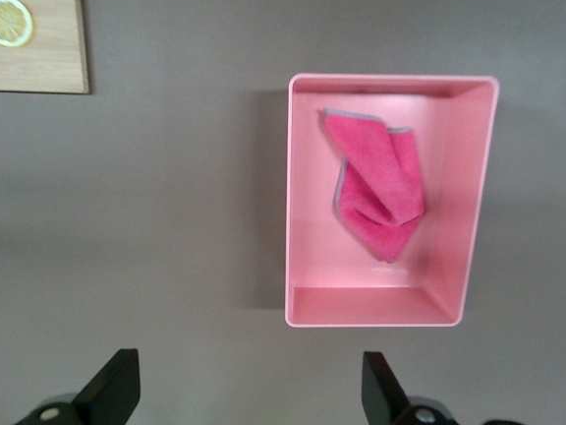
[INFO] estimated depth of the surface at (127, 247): 58.1 cm
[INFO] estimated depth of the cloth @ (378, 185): 52.9 cm
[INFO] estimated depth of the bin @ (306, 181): 56.3 cm
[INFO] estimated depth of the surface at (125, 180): 55.4 cm
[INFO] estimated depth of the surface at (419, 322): 51.9 cm
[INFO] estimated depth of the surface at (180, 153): 54.7 cm
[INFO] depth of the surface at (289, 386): 65.2 cm
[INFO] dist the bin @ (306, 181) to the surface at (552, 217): 38.7 cm
